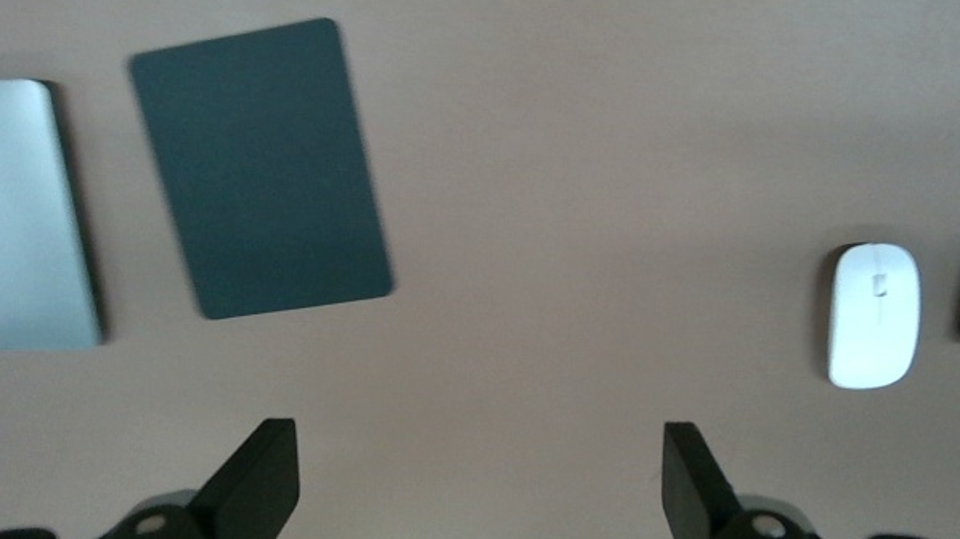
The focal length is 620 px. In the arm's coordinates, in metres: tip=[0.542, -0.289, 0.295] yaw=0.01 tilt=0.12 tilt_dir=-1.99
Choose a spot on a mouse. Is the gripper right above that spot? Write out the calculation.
Mouse: pixel (874, 315)
Spot straight below the gripper: (525, 223)
Offset right in the picture ~ 0.246 m
Offset up in the picture ~ -0.064 m
Picture right, in the arm's axes = (cos(yaw), sin(yaw)) = (cos(0.01), sin(0.01)) = (1.000, 0.010)
Picture up, in the arm's axes = (-sin(yaw), cos(yaw)) = (-0.010, 1.000)
Move = offset right * picture right + offset up * picture up = 0.246 * (1.000, 0.010) + (-0.064) * (-0.010, 1.000) = (0.247, -0.062) m
Goal = tip + move = (0.542, -0.289) + (0.247, -0.062) = (0.789, -0.351) m
Distance to move = sqrt(0.247**2 + (-0.062)**2) = 0.255 m
Lined up (within 0.02 m)? 0.255 >= 0.02, so no
